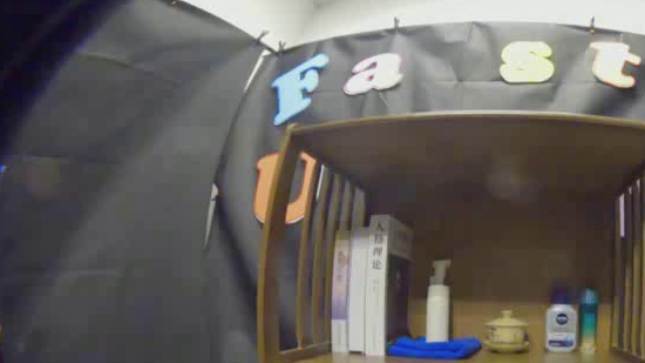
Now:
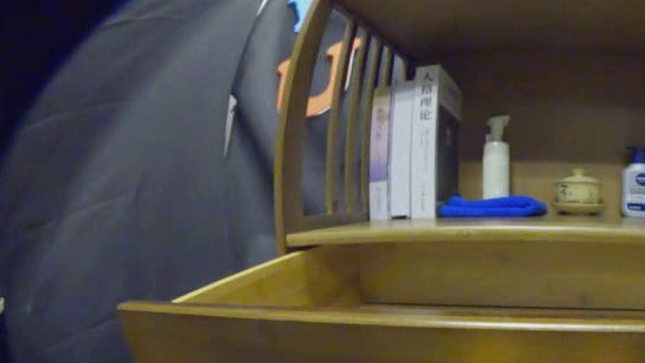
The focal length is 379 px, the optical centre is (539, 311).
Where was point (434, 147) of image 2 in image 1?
[384, 294]
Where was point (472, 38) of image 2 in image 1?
[420, 180]
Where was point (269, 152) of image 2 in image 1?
[246, 255]
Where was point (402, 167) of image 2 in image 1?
[358, 308]
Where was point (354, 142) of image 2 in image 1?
[320, 275]
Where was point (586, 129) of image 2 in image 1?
[516, 269]
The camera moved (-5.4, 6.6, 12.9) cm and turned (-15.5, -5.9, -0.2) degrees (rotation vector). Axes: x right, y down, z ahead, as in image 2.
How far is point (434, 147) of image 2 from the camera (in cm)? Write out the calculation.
Match in image 1: (384, 294)
Lens distortion: too large to triangulate
Depth ≈ 47.4 cm
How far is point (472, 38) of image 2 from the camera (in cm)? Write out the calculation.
Match in image 1: (420, 180)
Lens distortion: too large to triangulate
Depth ≈ 47.3 cm
